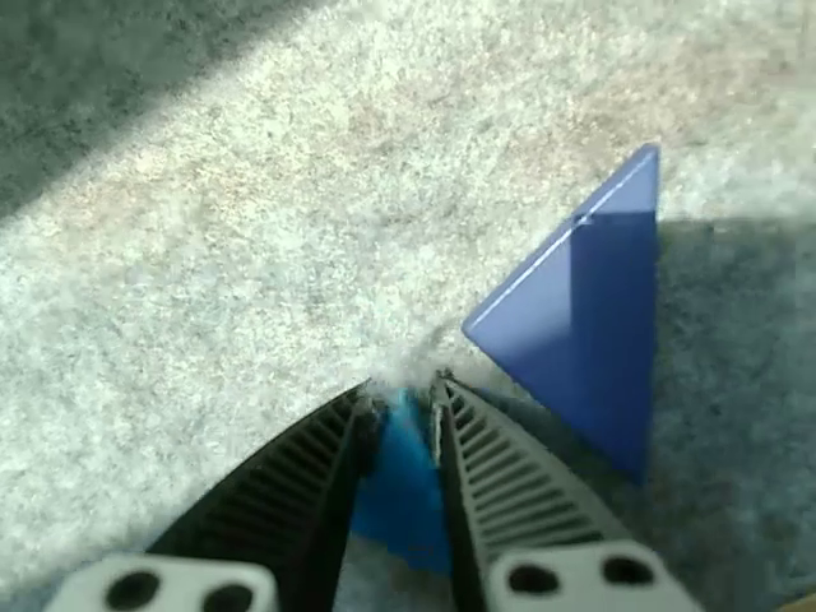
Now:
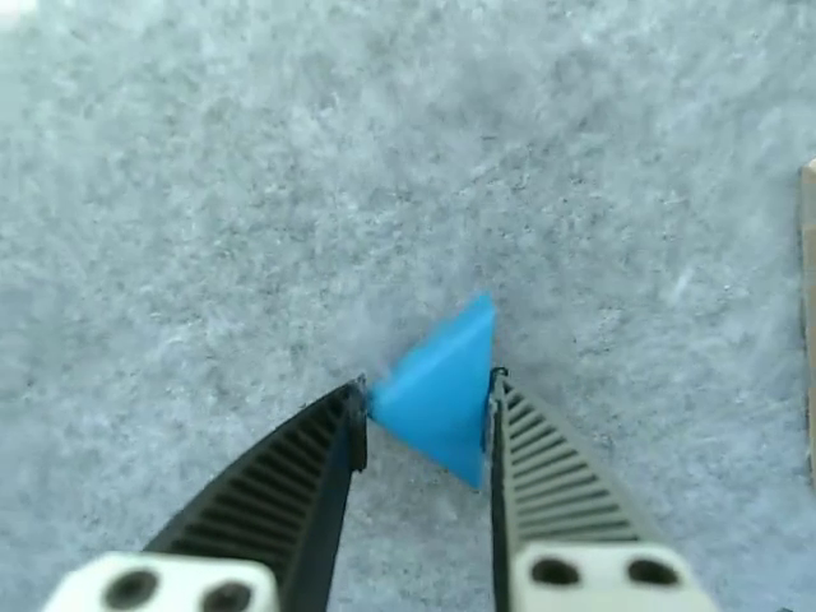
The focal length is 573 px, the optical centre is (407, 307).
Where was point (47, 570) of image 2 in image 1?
out of view
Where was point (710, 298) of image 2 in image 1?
out of view
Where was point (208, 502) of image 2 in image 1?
on the gripper
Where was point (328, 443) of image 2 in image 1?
on the gripper
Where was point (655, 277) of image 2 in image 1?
out of view
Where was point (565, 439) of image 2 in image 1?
on the gripper
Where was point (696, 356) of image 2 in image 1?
out of view
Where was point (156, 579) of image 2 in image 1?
on the gripper
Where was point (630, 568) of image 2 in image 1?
on the gripper
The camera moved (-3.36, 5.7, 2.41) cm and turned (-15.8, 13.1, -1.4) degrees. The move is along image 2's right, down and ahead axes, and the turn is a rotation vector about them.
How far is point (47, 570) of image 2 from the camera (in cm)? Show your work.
Same point in image 1: out of view, so can't triangulate
Depth by eye ≈ 17.9 cm
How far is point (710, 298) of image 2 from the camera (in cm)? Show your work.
Same point in image 1: out of view, so can't triangulate
Depth by eye ≈ 13.4 cm
